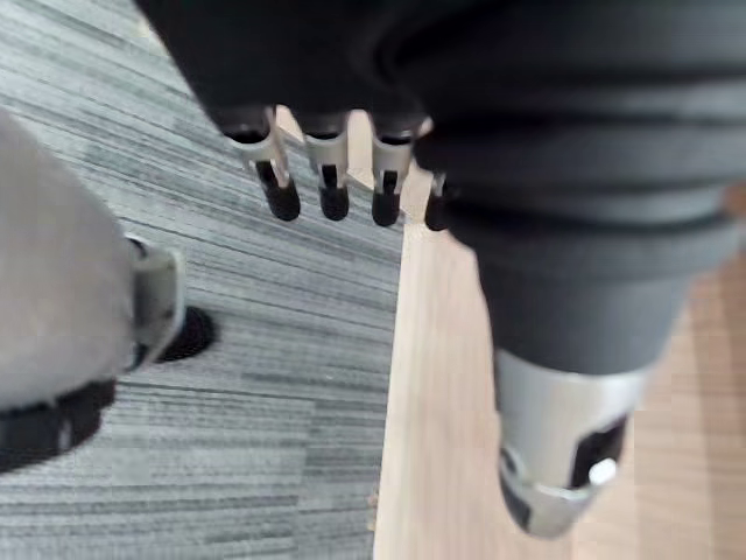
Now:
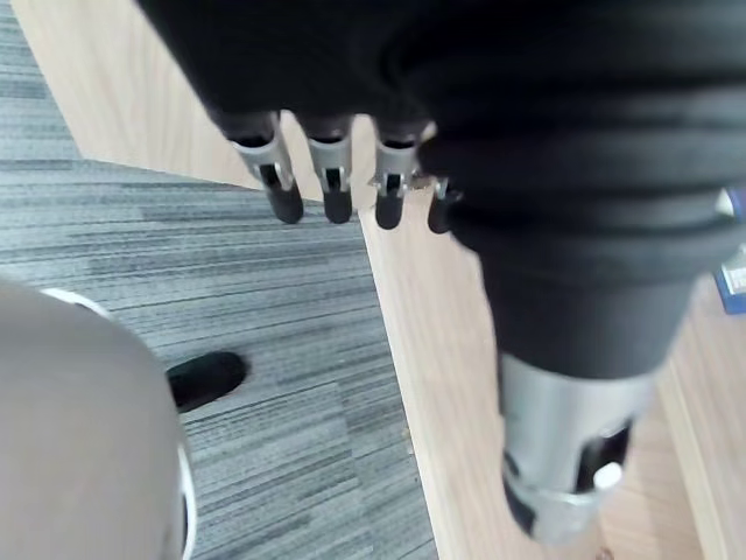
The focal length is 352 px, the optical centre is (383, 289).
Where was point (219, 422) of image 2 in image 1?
[147, 397]
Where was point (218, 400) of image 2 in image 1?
[160, 367]
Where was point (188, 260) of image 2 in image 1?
[202, 193]
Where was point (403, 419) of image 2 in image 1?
[376, 480]
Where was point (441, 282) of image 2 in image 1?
[471, 331]
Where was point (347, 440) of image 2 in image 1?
[298, 482]
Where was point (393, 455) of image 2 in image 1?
[347, 524]
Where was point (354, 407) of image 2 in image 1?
[322, 443]
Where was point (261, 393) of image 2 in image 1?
[218, 380]
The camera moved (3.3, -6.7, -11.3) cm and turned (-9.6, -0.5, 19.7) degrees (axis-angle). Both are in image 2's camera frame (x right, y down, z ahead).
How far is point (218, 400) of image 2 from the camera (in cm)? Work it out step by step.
Same point in image 1: (160, 367)
Lens distortion: small
Without the rotation = (160, 367) rotated by (9.6, 0.5, -19.7) degrees = (201, 374)
Parallax in y = 374 − 400 = -26 px
Pixels from centre = 374 − 289 = 85 px
Depth = (focal length × move down − pixels from centre × move ahead) ÷ parallax = (352 × (-6.7) − 85 × (-11.3)) ÷ (-26) = (-2358.4 − (-960.5)) ÷ (-26) = -1397.9 ÷ (-26) = 53.8 cm
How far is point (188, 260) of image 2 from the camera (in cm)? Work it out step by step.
Same point in image 1: (202, 193)
Lens distortion: small
Without the rotation = (202, 193) rotated by (9.6, 0.5, -19.7) degrees = (165, 199)
Parallax in y = 199 − 260 = -61 px
Pixels from centre = 199 − 289 = -90 px
Depth = (focal length × move down − pixels from centre × move ahead) ÷ parallax = (352 × (-6.7) − (-90) × (-11.3)) ÷ (-61) = (-2358.4 − 1017) ÷ (-61) = -3375.4 ÷ (-61) = 55.3 cm
